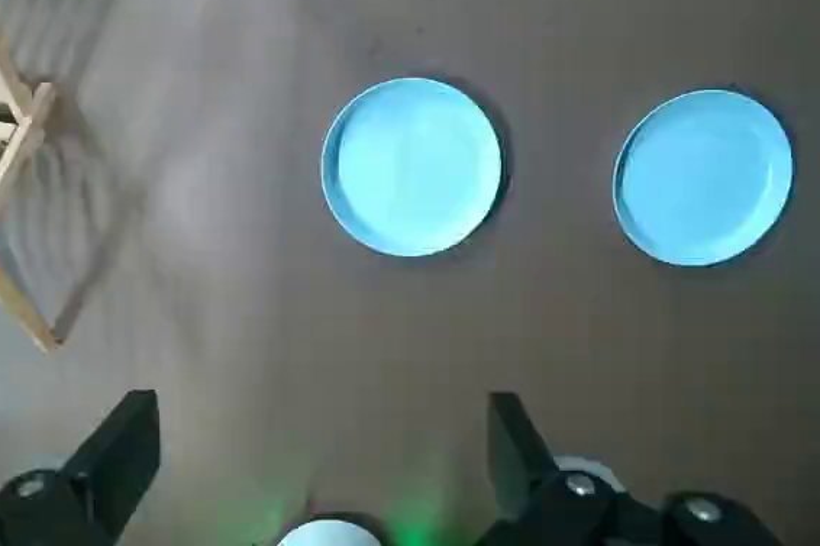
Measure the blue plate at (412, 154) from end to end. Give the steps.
Physical span ~ 18.5 cm
Edges: (322, 167), (500, 167)
Span in the image = 500 - 322 = 178 px
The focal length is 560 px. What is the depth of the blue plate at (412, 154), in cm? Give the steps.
Depth = focal length * physical span / span in the image = 560 * 18.5 / 178 = 58.2 cm
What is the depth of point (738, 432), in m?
0.649
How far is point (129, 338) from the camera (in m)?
0.636
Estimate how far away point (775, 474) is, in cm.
65.9
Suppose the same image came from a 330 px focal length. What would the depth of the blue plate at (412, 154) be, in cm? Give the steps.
Depth = focal length * physical span / span in the image = 330 * 18.5 / 178 = 34.3 cm
